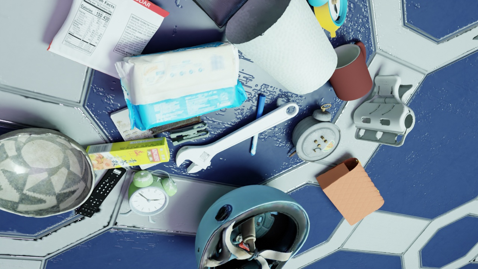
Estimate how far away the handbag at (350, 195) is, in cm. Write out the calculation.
Endpoints: (335, 166), (367, 215)
Actual size ~ 14.7 cm
Apparent size = sqrt((367 - 335)**2 + (215 - 166)**2) = 59 px
Focal length ~ 340 px
Depth = focal length * actual size / apparent size = 340 * 14.7 / 59 = 84.7 cm
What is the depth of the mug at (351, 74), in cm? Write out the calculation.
Endpoints: (351, 44), (351, 100)
Actual size ~ 11.1 cm
Apparent size = 100 - 44 = 56 px
Depth = focal length * actual size / apparent size = 340 * 11.1 / 56 = 67.4 cm
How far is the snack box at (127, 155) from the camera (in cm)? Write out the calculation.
Endpoints: (89, 157), (168, 148)
Actual size ~ 14.9 cm
Apparent size = sqrt((168 - 89)**2 + (157 - 148)**2) = 80 px
Depth = focal length * actual size / apparent size = 340 * 14.9 / 80 = 63.3 cm
